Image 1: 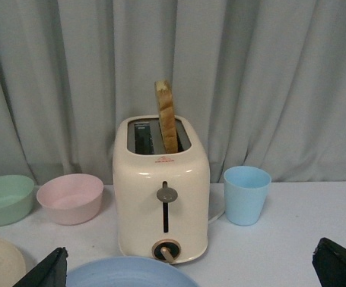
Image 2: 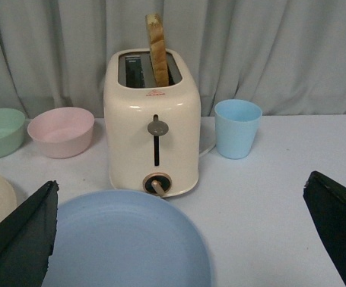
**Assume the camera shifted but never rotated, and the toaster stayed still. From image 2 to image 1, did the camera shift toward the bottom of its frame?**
no

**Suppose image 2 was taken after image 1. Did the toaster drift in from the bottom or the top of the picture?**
the bottom

